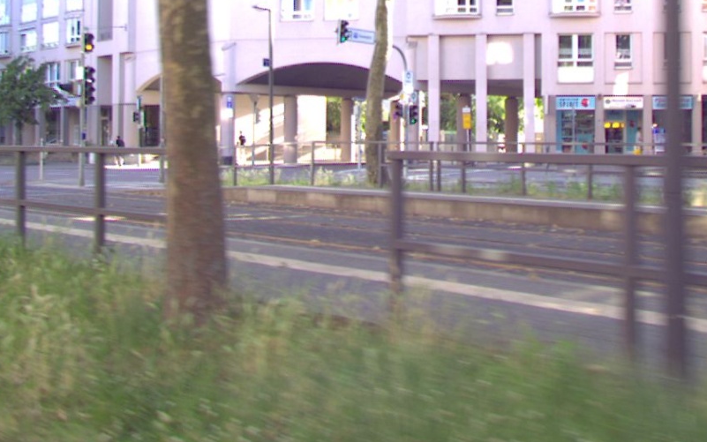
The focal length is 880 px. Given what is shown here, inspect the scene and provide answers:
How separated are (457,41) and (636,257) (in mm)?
34434

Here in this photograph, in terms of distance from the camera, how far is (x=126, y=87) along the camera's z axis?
53.6m

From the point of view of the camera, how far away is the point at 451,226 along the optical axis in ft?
47.6

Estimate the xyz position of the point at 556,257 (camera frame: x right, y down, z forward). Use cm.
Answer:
(240, 41, 1028)

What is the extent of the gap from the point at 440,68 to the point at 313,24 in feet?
23.3

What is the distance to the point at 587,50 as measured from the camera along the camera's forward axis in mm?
41954

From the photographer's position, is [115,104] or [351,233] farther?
[115,104]

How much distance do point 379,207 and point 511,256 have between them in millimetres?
6516

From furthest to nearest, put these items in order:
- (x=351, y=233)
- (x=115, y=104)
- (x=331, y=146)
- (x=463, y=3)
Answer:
(x=331, y=146) > (x=115, y=104) > (x=463, y=3) > (x=351, y=233)

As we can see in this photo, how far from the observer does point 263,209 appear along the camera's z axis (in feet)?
59.8

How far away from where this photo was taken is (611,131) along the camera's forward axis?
153 feet

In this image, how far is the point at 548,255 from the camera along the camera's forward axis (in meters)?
10.5

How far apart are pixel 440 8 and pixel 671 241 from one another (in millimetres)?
32782

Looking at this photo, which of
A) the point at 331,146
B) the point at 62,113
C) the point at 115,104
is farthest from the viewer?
the point at 331,146

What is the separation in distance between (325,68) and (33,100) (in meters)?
18.5

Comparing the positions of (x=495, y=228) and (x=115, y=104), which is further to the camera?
(x=115, y=104)

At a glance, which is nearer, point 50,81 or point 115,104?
point 115,104

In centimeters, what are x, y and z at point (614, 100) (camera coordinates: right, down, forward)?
(1274, -568, 4167)

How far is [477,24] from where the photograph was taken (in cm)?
4283

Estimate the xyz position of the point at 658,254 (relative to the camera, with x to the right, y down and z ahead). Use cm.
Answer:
(374, 40, 1061)

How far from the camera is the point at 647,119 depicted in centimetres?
4133

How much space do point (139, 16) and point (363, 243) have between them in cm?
4470

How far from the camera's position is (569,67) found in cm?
4216
